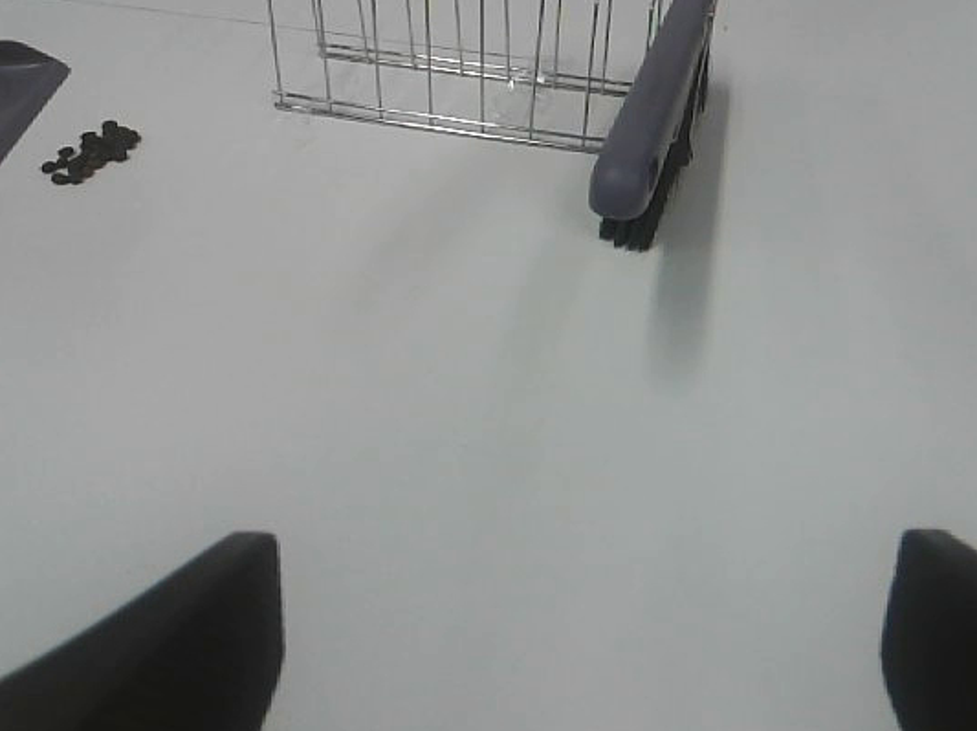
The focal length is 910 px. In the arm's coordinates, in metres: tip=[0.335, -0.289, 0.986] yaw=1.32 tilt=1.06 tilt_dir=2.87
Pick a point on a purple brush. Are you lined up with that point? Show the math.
Purple brush: pixel (651, 107)
Going straight down, the gripper lands: below the picture
Error right in the picture ~ 0.047 m
Error up in the picture ~ 0.332 m
Picture right, in the arm's axes = (cos(yaw), sin(yaw)) = (cos(1.32), sin(1.32)) = (0.248, 0.969)
Picture up, in the arm's axes = (-sin(yaw), cos(yaw)) = (-0.969, 0.248)
Move = error right * picture right + error up * picture up = 0.047 * (0.248, 0.969) + 0.332 * (-0.969, 0.248) = (-0.310, 0.128) m
Target = tip + move = (0.335, -0.289) + (-0.310, 0.128) = (0.025, -0.161) m
Distance to move = sqrt((-0.310)**2 + 0.128**2) = 0.335 m
Lined up (within 0.02 m)? 0.335 >= 0.02, so no
